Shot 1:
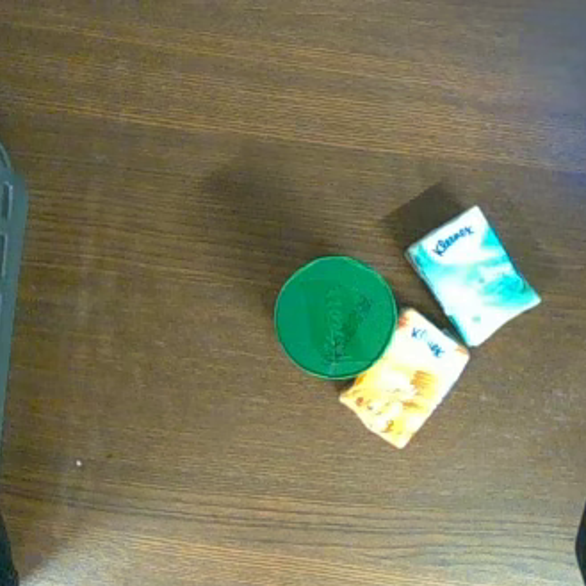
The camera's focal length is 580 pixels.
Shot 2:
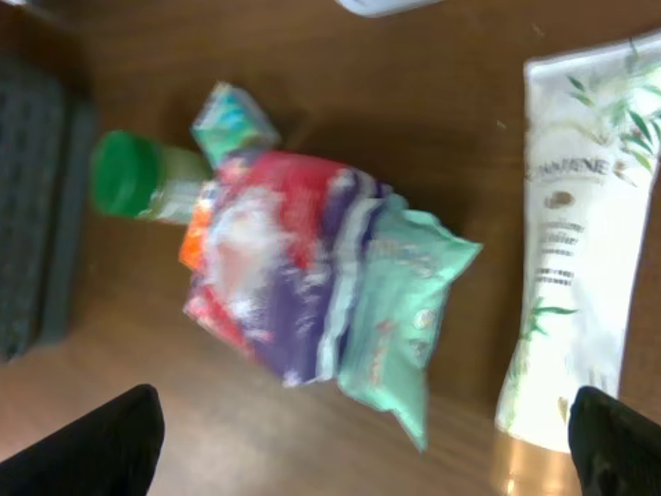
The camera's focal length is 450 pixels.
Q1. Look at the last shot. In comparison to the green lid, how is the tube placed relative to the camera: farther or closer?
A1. Closer.

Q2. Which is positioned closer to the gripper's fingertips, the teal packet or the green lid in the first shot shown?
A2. The green lid.

